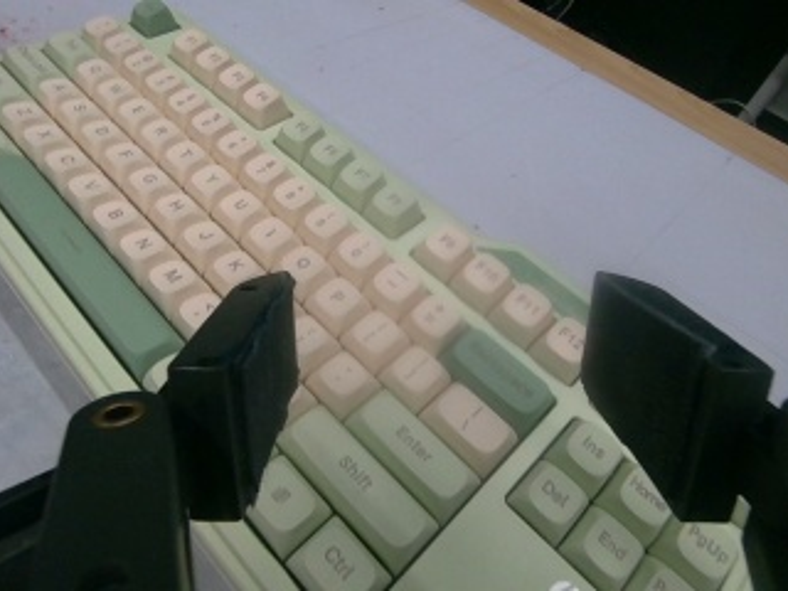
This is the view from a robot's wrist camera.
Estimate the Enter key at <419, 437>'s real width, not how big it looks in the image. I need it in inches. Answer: In reality, the Enter key at <419, 437> is 0.6 inches wide.
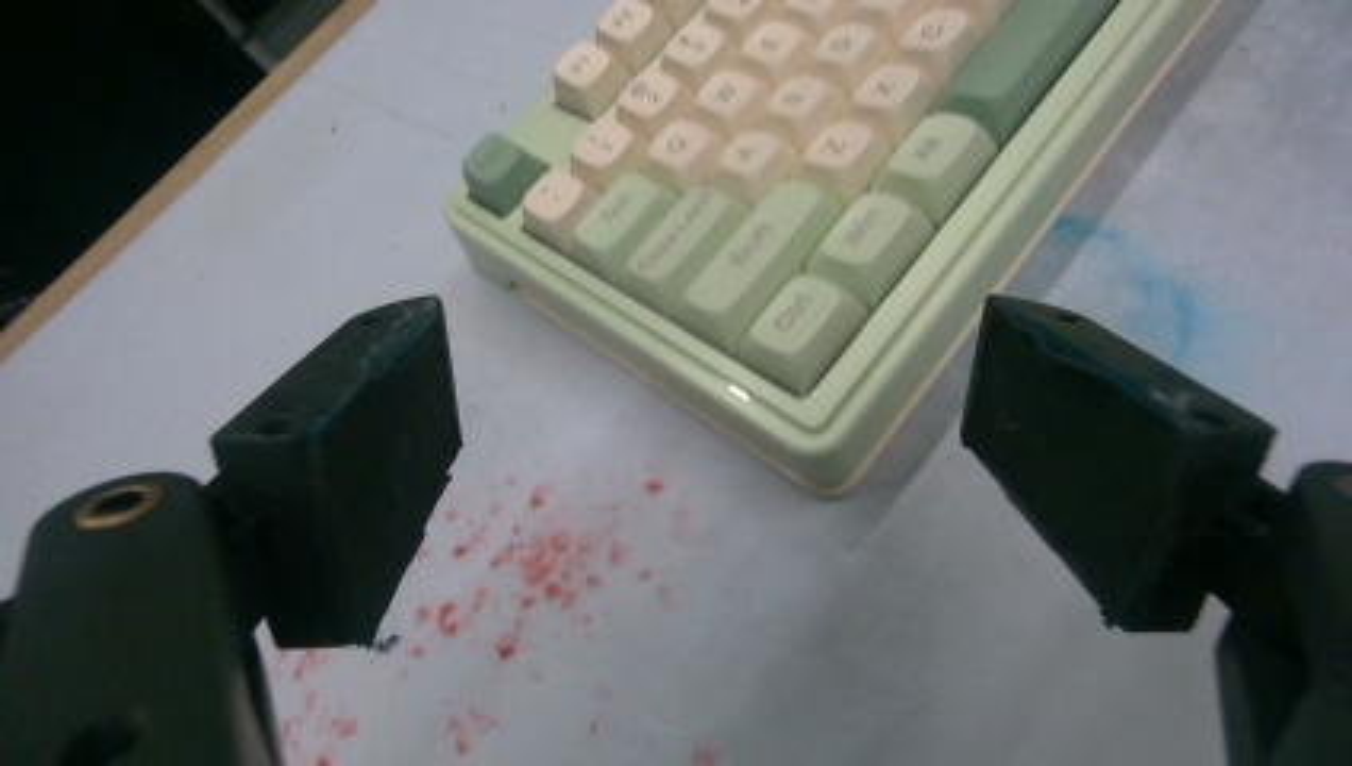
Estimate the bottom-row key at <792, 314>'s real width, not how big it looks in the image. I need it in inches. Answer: In reality, the bottom-row key at <792, 314> is 0.9 inches wide.
